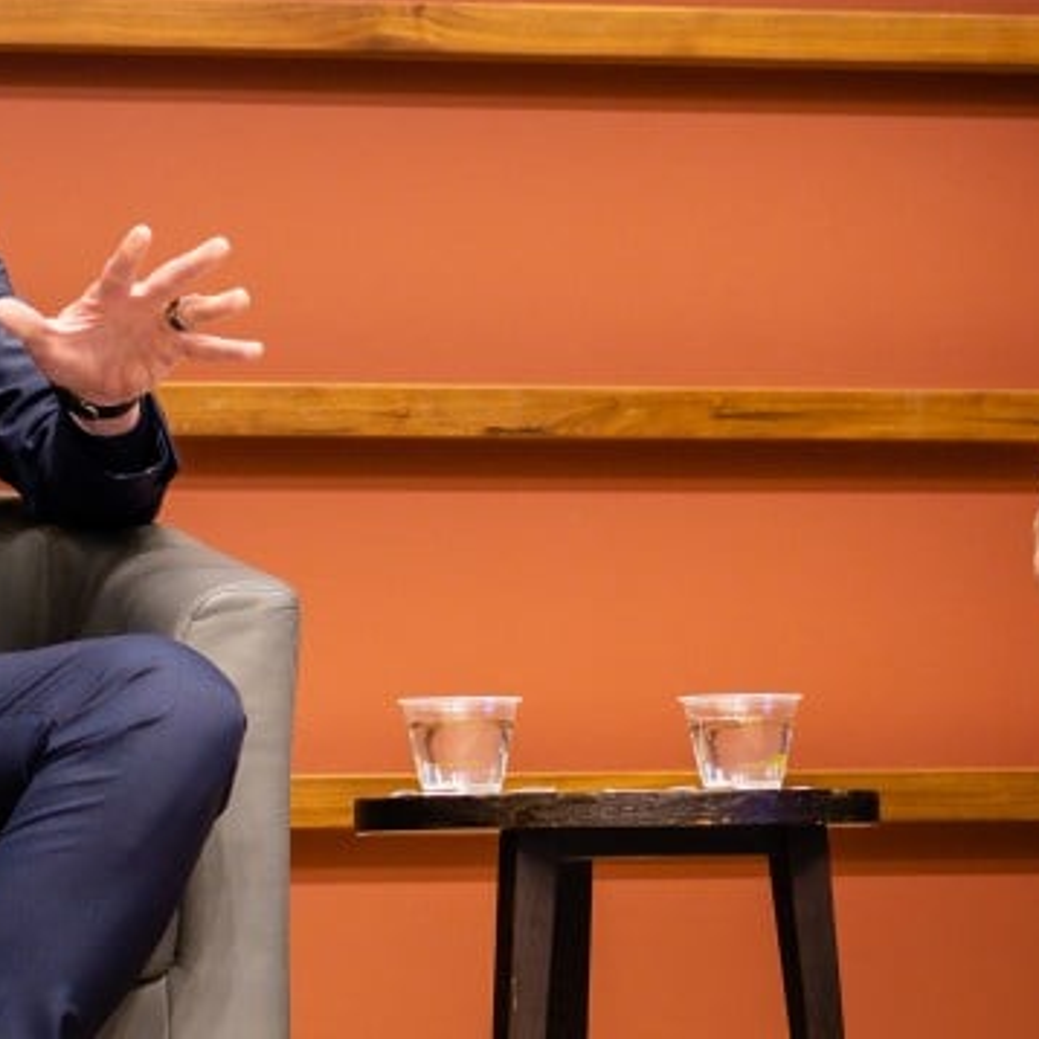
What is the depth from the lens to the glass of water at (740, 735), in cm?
522.7
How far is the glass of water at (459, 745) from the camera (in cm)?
519.1
